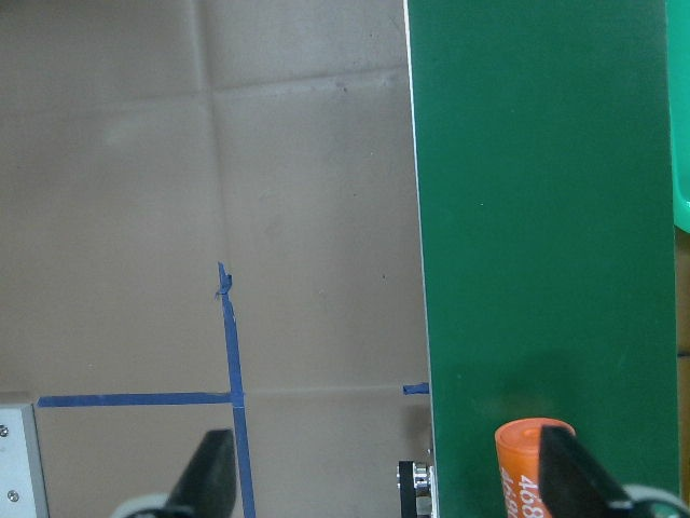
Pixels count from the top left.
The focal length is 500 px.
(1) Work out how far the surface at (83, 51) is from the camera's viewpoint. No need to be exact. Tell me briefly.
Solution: Roughly 41 cm from the viewpoint.
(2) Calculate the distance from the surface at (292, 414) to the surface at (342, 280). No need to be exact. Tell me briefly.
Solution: Somewhere around 12 cm.
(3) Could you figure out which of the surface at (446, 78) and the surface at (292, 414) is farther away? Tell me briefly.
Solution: It's the surface at (292, 414).
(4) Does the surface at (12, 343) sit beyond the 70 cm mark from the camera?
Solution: Nope
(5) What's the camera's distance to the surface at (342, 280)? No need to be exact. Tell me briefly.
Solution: About 40 cm.
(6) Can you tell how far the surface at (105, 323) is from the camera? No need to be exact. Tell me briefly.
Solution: Estimated at 43 cm.
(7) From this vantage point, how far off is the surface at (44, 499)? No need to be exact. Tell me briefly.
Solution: It's about 45 cm away.
